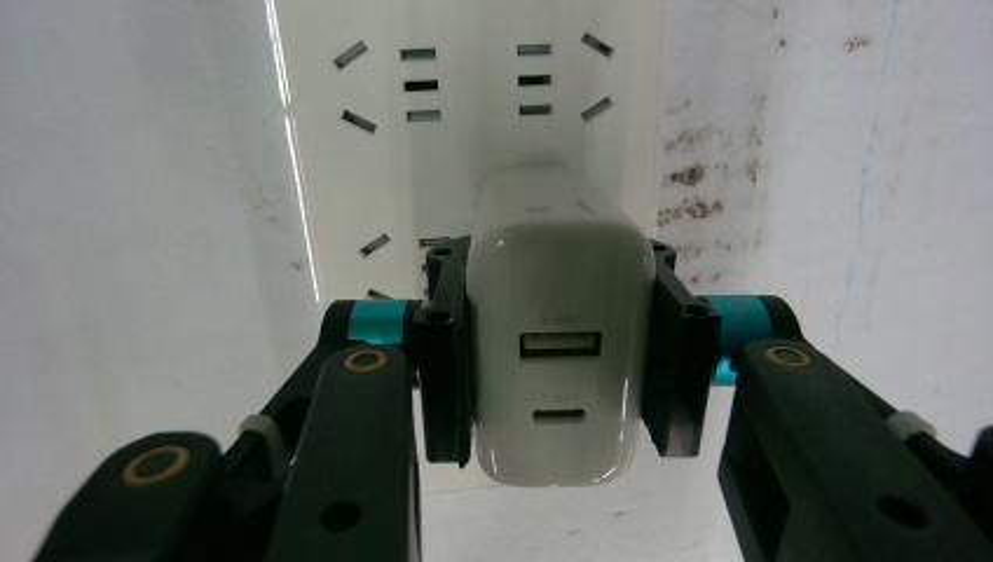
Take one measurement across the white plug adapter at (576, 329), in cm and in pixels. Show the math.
Real span ~ 3.1 cm
Endpoints: (474, 320), (646, 336)
Span in the image = sqrt((646 - 474)**2 + (336 - 320)**2) = 173 px
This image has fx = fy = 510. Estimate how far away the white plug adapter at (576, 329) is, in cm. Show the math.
Depth = focal length * real span / span in the image = 510 * 3.1 / 173 = 9.1 cm
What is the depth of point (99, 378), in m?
0.154
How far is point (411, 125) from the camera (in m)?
0.113
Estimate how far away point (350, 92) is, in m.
0.110
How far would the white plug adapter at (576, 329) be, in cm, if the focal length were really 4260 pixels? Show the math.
Depth = focal length * real span / span in the image = 4260 * 3.1 / 173 = 76.3 cm
